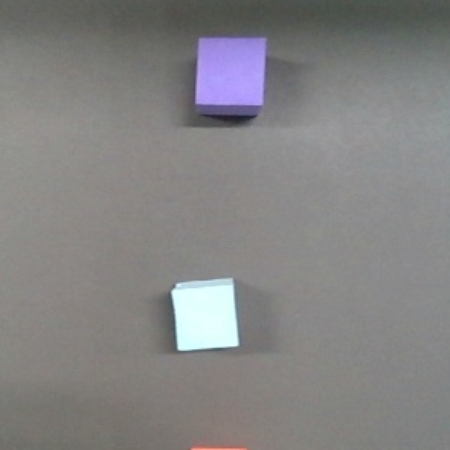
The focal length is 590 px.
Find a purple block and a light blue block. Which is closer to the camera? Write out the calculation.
Purple block: pixel (229, 87), depth ≈ 54.3 cm
Light blue block: pixel (206, 316), depth ≈ 60.7 cm
Comparison: 54.3 < 60.7
Answer: purple block
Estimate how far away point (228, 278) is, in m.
0.624
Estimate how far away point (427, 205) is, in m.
0.588
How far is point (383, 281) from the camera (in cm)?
60.3
